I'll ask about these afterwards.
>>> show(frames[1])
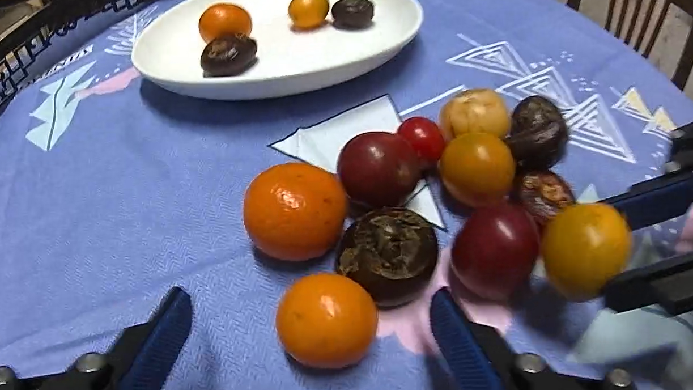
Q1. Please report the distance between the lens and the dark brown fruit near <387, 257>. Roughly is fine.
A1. 128 mm.

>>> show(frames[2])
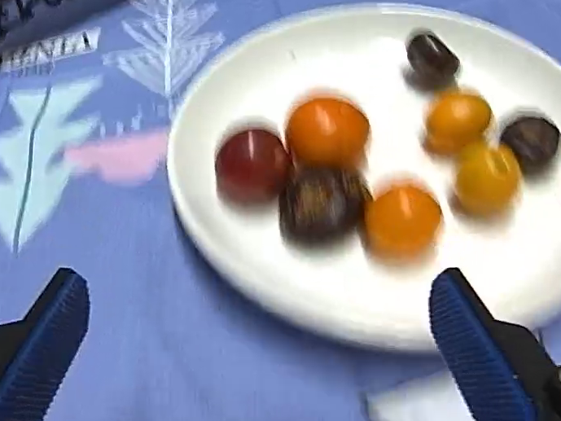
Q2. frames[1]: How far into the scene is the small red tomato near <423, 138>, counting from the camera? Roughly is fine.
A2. 168 mm.

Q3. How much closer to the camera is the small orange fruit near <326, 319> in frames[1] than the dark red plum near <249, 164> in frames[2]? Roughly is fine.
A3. 139 mm.

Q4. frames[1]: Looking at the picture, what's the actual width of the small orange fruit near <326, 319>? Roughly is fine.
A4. 35 mm.

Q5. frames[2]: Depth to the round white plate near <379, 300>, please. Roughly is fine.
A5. 217 mm.

